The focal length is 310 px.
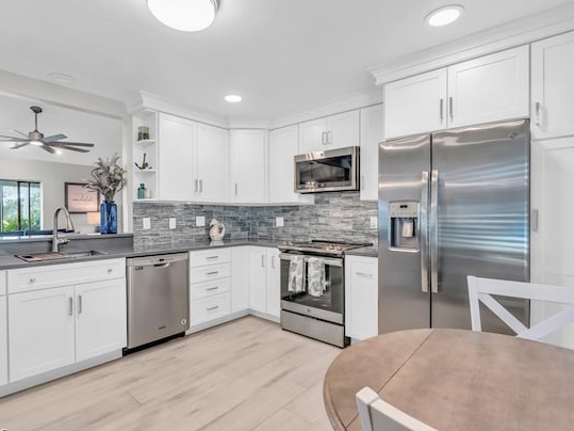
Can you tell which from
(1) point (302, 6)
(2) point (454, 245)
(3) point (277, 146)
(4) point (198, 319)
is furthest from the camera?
(3) point (277, 146)

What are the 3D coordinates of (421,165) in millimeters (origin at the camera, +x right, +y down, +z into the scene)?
(961, -356, 2287)

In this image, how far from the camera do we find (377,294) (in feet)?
8.69

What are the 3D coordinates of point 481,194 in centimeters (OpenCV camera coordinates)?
(125, -13, 205)

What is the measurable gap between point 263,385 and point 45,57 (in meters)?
2.89

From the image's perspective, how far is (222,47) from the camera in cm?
219

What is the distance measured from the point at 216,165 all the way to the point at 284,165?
813 mm

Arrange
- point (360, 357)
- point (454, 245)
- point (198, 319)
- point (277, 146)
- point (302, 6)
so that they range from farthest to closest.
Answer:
1. point (277, 146)
2. point (198, 319)
3. point (454, 245)
4. point (302, 6)
5. point (360, 357)

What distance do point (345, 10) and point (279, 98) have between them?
143 centimetres

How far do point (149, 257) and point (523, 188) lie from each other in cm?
288

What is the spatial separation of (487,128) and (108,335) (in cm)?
318

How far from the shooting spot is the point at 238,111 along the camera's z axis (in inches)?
139

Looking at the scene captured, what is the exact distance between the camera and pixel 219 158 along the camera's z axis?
3738mm

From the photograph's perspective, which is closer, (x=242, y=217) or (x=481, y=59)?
(x=481, y=59)

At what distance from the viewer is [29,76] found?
2.57 metres

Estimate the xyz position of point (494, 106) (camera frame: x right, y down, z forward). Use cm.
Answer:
(135, -71, 210)

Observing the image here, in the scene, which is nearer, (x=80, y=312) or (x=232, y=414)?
(x=232, y=414)

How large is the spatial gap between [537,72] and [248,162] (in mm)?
2748

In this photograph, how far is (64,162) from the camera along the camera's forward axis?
13.5 feet

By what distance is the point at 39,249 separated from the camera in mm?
2638

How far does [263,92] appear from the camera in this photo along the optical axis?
3022 mm

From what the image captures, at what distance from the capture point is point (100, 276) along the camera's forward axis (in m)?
2.49
